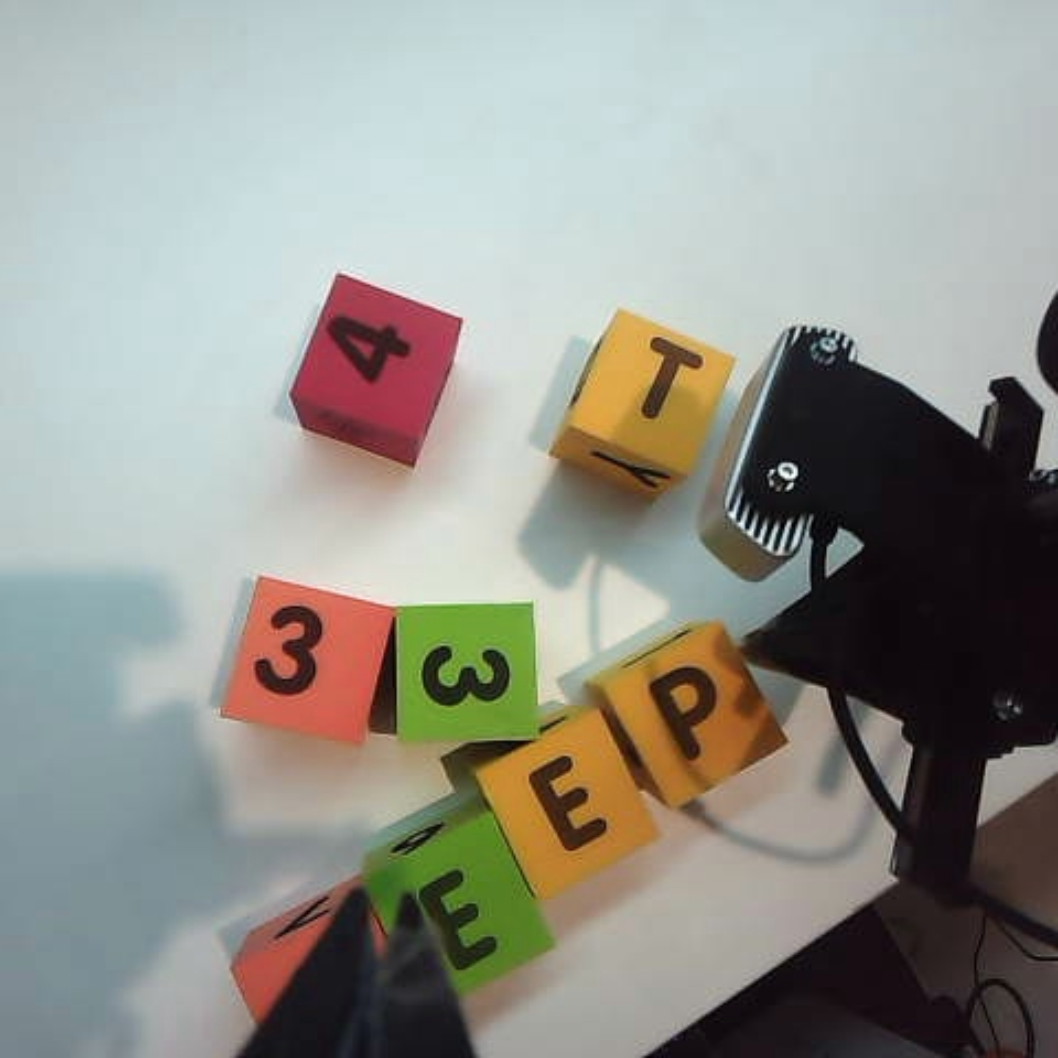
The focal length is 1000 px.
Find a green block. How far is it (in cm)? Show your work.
Position in the image: (466, 660)
Endpoints: (397, 671), (534, 671)
Apparent span = 534 - 397 = 137 px
True span: about 4.9 cm
Distance from the camera = focal length * true span / apparent span = 1000 * 4.9 / 137 = 35.8 cm
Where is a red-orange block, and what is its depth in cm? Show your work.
Position in the image: (309, 662)
Endpoints: (241, 645), (378, 679)
Apparent span = sqrt((378 - 241)^2 + (679 - 645)^2) = 141 px
True span: about 5.0 cm
Distance from the camera = focal length * true span / apparent span = 1000 * 5.0 / 141 = 35.5 cm
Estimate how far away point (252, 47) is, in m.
0.438
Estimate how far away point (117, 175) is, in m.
0.425
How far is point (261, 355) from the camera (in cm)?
41.9
